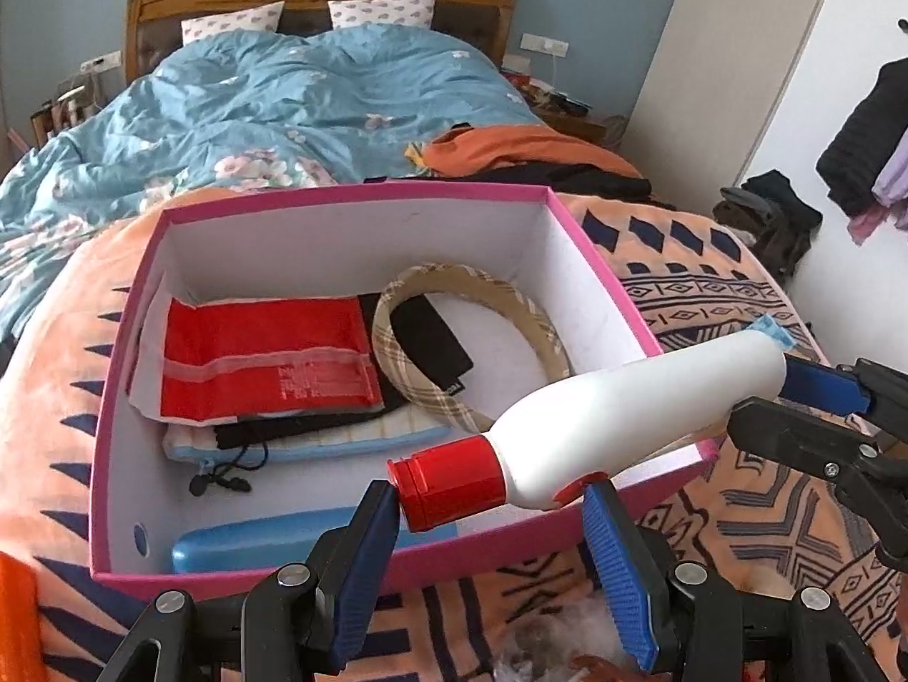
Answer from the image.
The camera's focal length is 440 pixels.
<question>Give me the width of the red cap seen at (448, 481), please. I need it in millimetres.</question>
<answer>28</answer>
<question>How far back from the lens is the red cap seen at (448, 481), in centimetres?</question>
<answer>11.6</answer>
